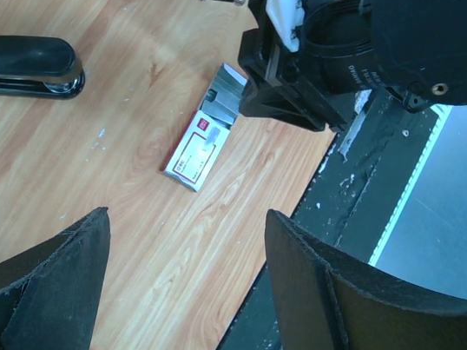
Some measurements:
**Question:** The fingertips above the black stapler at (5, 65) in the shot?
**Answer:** No.

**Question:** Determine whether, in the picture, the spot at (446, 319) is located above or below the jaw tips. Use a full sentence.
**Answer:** The spot at (446, 319) appears below the jaw tips in the picture.

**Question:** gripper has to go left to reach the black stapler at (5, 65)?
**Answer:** yes

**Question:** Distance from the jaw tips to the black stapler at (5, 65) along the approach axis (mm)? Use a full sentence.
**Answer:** Measured along the approach axis, the fingertips are short of the black stapler at (5, 65) by 134 mm.

